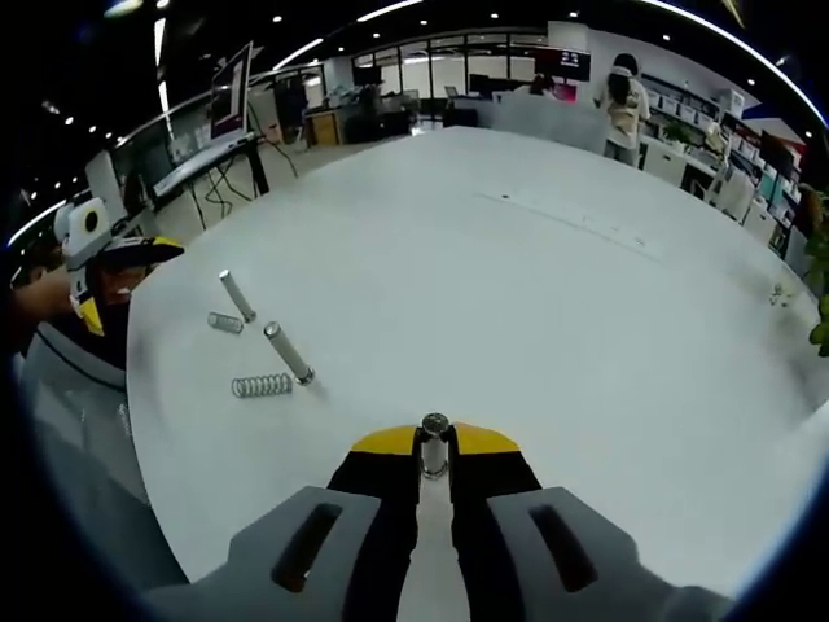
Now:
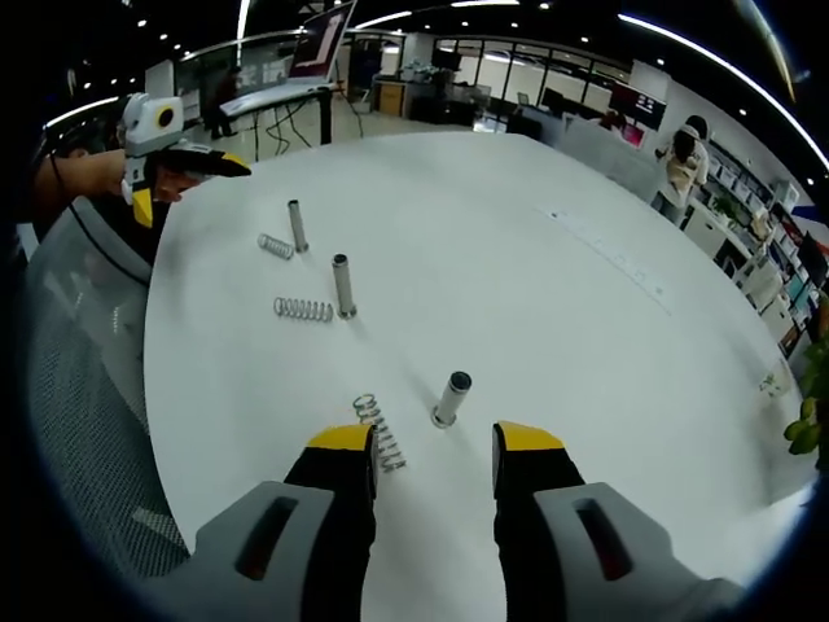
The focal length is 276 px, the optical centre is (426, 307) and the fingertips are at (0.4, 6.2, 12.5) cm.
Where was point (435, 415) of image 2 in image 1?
[425, 469]
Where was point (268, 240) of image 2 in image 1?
[218, 317]
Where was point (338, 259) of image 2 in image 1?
[270, 331]
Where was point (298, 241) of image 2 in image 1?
[244, 311]
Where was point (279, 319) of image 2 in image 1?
[241, 401]
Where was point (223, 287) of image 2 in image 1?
[188, 378]
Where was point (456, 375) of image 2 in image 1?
[429, 418]
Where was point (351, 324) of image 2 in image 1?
[312, 387]
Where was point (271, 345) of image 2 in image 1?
[241, 430]
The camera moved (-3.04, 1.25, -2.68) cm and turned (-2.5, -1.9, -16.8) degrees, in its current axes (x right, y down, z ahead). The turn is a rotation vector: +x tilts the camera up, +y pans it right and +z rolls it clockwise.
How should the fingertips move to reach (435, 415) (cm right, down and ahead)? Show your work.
Same point in image 1: (425, 469)
Lens distortion: too large to triangulate
Depth by eye: about 17.2 cm
Right of the camera: about 0.6 cm
Down from the camera: about 7.1 cm
Offset = (right, down, depth) - fingertips = (0.6, 7.1, 17.2) - (0.4, 6.2, 12.5) = (0.2, 0.9, 4.7) cm
Would the fingertips close on that exact spot? no
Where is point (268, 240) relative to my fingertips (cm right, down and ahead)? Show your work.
Same point in image 1: (218, 317)
Lens distortion: too large to triangulate
Depth by eye: about 26.6 cm
Right of the camera: about -17.7 cm
Down from the camera: about -7.6 cm
Offset = (right, down, depth) - fingertips = (-17.7, -7.6, 26.6) - (0.4, 6.2, 12.5) = (-18.1, -13.8, 14.1) cm
Would the fingertips close on that exact spot? no
